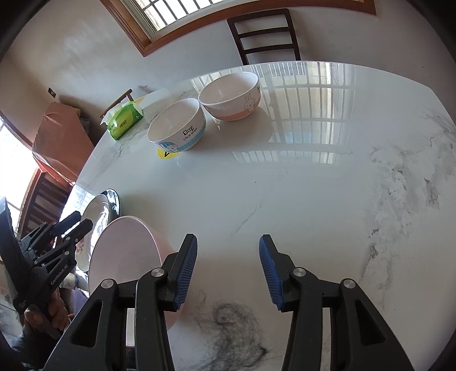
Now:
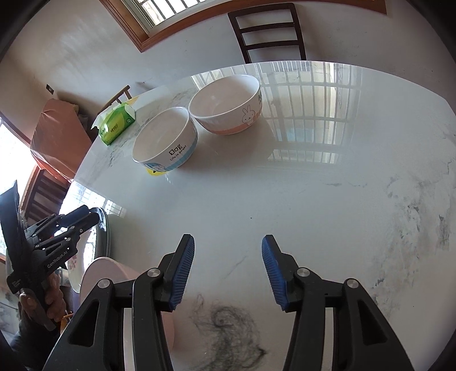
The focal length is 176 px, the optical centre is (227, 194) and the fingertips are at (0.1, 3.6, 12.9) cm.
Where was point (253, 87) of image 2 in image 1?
[253, 81]
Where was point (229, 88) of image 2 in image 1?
[232, 82]
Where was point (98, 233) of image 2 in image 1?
[111, 215]
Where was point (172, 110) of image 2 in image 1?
[183, 101]
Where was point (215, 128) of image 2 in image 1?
[221, 114]
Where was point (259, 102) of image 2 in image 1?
[258, 92]
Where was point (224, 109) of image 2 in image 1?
[229, 97]
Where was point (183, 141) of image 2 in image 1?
[194, 124]
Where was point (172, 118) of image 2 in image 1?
[183, 107]
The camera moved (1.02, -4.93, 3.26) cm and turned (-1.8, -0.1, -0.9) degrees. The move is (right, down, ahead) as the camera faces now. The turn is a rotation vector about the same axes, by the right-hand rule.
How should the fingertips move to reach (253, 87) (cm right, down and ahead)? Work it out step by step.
Match in image 1: (253, 81)
Lens distortion: too large to triangulate
Depth: about 22.9 cm
Right of the camera: about 3.9 cm
Down from the camera: about -16.3 cm
From the fingertips = (right, down, depth) - fingertips = (3.9, -16.3, 22.9) - (0.1, 3.6, 12.9) = (3.8, -19.9, 10.0) cm
Between the fingers? no
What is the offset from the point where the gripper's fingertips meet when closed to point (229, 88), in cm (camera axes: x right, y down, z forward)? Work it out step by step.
Match in image 1: (232, 82)
Lens distortion: too large to triangulate
Depth: about 25.9 cm
Right of the camera: about 0.3 cm
Down from the camera: about -18.0 cm
From the fingertips = (right, down, depth) - fingertips = (0.3, -18.0, 25.9) - (0.1, 3.6, 12.9) = (0.2, -21.6, 13.0) cm
Between the fingers? no
